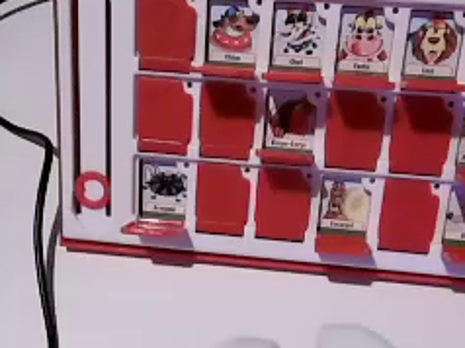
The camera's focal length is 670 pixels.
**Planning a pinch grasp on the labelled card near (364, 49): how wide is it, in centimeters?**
Roughly 2.3 cm

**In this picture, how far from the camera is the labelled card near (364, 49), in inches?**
Roughly 12.4 in

